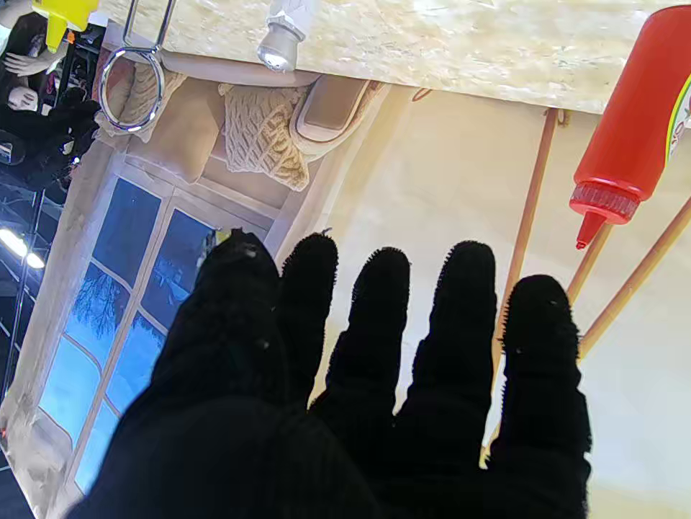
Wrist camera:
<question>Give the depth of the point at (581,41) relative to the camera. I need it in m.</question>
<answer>0.322 m.</answer>
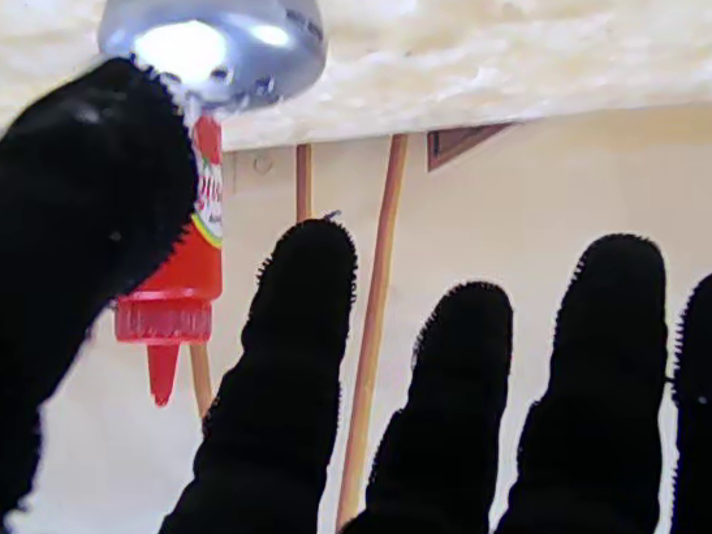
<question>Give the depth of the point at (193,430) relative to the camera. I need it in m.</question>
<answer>0.493 m.</answer>
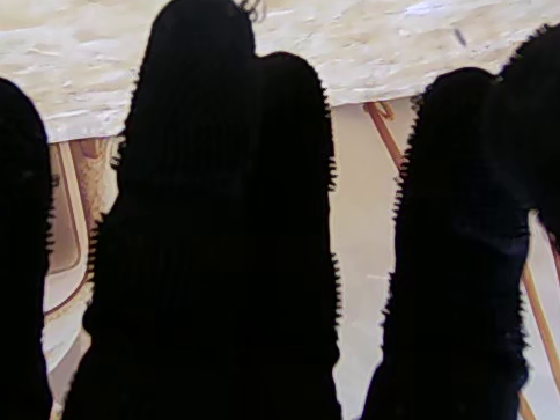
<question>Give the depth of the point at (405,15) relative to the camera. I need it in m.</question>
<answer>0.341 m.</answer>
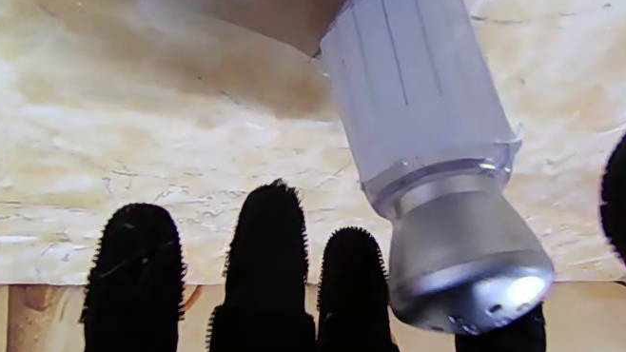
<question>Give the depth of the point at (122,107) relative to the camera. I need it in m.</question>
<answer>0.181 m.</answer>
